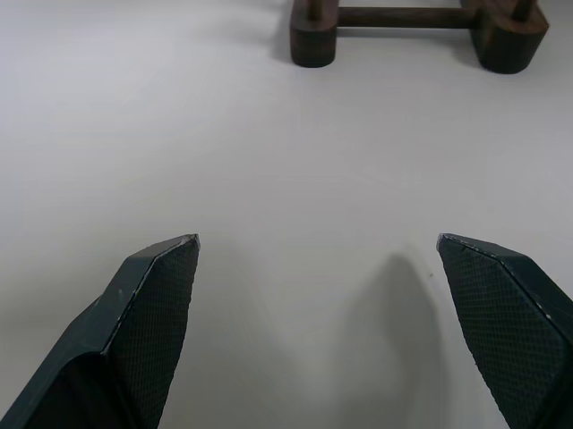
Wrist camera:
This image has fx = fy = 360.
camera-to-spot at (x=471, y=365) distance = 91 millimeters
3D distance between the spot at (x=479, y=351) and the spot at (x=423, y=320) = 21 millimeters
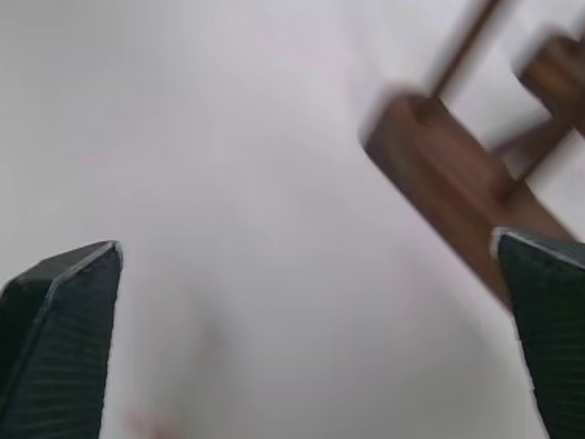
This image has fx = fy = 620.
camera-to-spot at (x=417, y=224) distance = 202 millimeters
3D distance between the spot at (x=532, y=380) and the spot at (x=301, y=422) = 68 millimeters
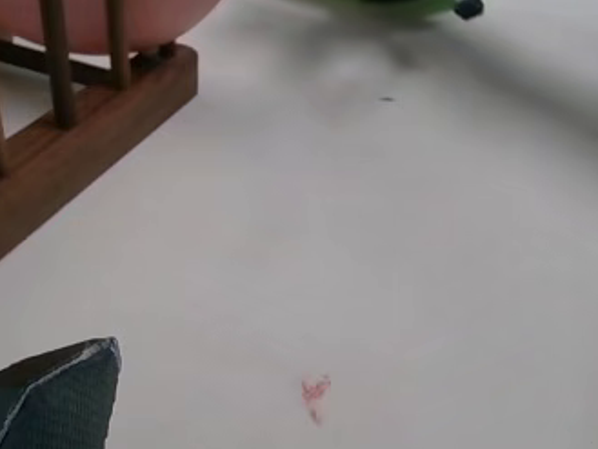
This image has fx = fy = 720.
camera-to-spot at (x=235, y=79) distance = 351 millimeters
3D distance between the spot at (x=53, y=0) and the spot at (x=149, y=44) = 62 millimeters
